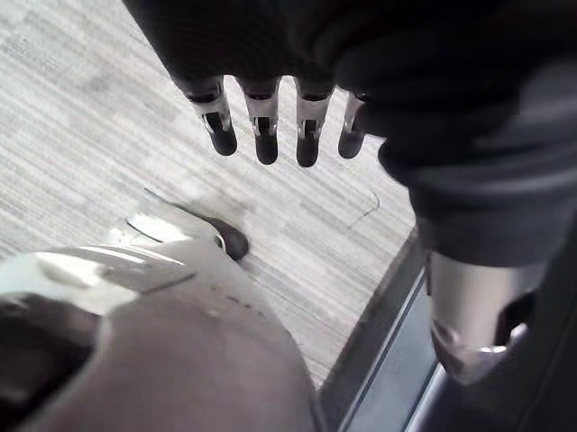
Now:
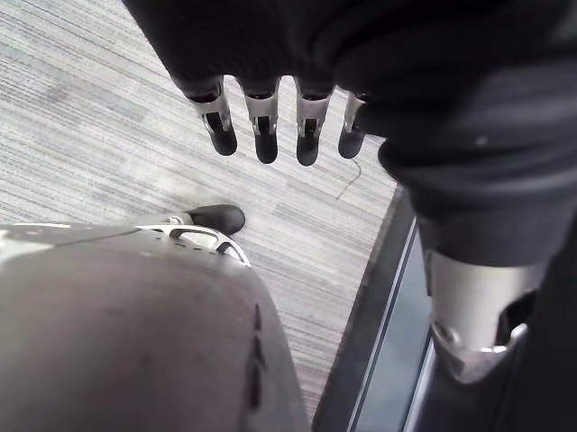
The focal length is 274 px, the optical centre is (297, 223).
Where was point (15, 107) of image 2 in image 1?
[60, 90]
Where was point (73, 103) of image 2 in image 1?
[113, 94]
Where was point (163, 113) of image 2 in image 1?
[194, 117]
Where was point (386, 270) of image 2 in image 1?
[387, 312]
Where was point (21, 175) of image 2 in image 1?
[50, 152]
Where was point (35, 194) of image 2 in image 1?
[59, 173]
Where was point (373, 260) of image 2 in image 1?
[376, 298]
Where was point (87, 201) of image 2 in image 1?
[105, 187]
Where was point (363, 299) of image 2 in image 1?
[359, 337]
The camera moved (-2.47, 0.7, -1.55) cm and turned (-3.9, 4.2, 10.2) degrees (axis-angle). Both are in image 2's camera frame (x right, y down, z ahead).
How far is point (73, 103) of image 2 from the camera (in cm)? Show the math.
Match in image 1: (113, 94)
Lens distortion: small
Corrected for the turn = (113, 94) rotated by (3.9, -4.2, -10.2) degrees = (52, 102)
Parallax in x = 52 - 73 = -21 px
Pixels from centre = 52 - 297 = -245 px
Depth = (focal length * move right - pixels from centre * move ahead) / parallax = (274 * (-2.47) - (-245) * (-1.55)) / (-21) = (-676.78 - 379.75) / (-21) = -1056.53 / (-21) = 50.3 cm
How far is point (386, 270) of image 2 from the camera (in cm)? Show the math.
Match in image 1: (387, 312)
Lens distortion: small
Corrected for the turn = (387, 312) rotated by (3.9, -4.2, -10.2) degrees = (376, 275)
Parallax in x = 376 - 386 = -10 px
Pixels from centre = 376 - 297 = 79 px
Depth = (focal length * move right - pixels from centre * move ahead) / parallax = (274 * (-2.47) - 79 * (-1.55)) / (-10) = (-676.78 - (-122.45)) / (-10) = -554.33 / (-10) = 55.4 cm
